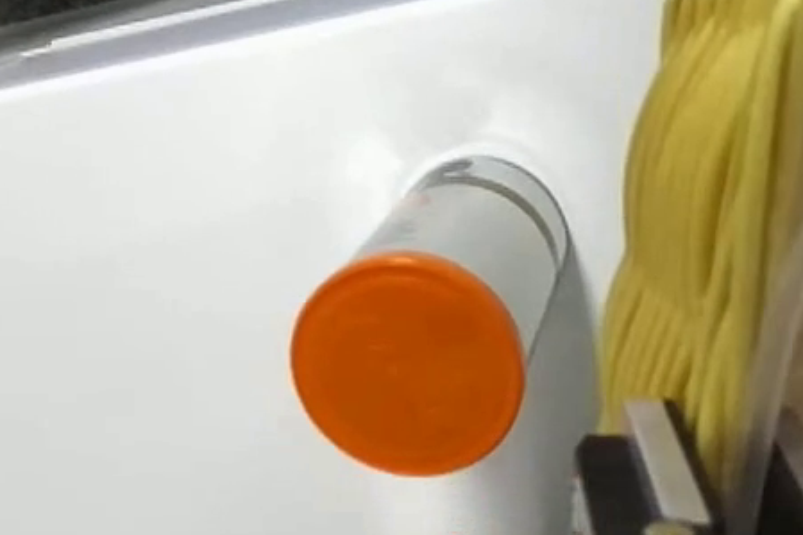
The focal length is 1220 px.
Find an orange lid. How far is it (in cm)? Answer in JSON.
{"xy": [405, 340], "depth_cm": 38.4}
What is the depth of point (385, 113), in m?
0.492
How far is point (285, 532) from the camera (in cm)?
58.8
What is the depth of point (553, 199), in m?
0.489
